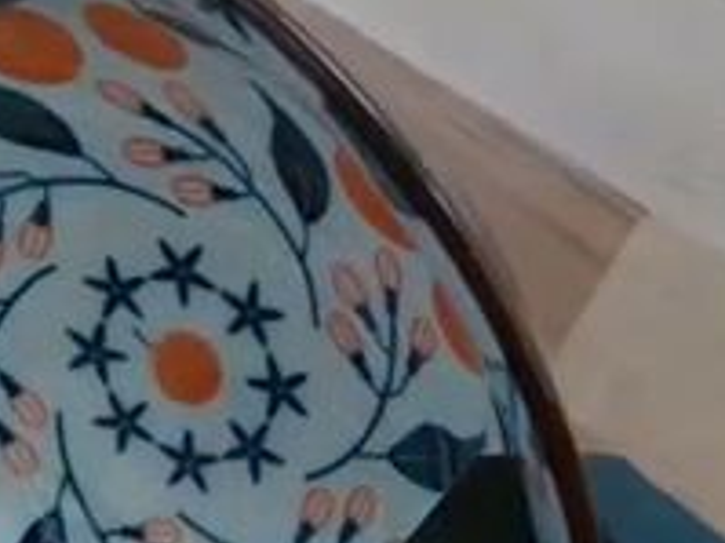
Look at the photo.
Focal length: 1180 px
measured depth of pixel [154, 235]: 0.136 m.
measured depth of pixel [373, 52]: 0.172 m.
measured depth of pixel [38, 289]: 0.145 m.
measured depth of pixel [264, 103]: 0.115 m.
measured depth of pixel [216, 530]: 0.140 m.
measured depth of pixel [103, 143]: 0.133 m.
